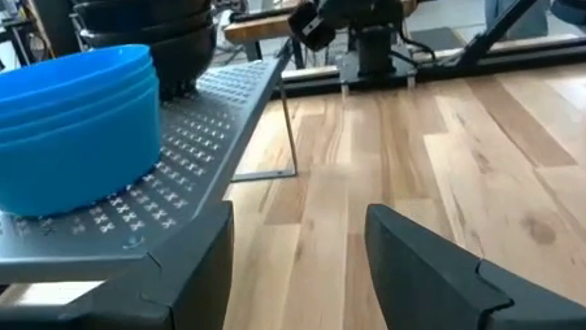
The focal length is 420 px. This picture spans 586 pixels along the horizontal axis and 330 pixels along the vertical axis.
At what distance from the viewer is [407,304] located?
8.5 cm

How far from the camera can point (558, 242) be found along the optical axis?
334 millimetres

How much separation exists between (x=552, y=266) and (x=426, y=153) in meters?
0.202

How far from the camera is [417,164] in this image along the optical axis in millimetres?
475

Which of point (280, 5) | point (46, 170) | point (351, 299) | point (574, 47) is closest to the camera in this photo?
point (46, 170)

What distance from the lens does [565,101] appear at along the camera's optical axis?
1.835ft

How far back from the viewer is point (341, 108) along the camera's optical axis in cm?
67.2

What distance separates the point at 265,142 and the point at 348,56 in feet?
1.076

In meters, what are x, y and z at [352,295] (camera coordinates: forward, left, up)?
(0.317, -0.044, -0.097)

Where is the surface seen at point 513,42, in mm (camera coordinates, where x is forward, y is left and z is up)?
(778, -400, 224)

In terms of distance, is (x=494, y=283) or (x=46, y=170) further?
(x=46, y=170)

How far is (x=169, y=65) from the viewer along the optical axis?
341 millimetres

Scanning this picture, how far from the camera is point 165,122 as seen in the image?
1.046ft

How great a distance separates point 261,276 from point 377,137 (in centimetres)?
27.7

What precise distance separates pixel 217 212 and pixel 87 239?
0.116 m

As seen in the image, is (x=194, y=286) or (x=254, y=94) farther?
(x=254, y=94)

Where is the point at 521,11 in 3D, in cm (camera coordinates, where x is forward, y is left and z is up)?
(65.5, -35.0, 23.7)

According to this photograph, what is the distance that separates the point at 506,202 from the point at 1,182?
385 mm

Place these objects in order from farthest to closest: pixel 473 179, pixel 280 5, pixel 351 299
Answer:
1. pixel 280 5
2. pixel 473 179
3. pixel 351 299

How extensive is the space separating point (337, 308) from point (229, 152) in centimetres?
14.4

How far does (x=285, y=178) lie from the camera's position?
19.54 inches

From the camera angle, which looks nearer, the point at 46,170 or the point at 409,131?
the point at 46,170

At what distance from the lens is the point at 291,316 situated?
0.309 metres
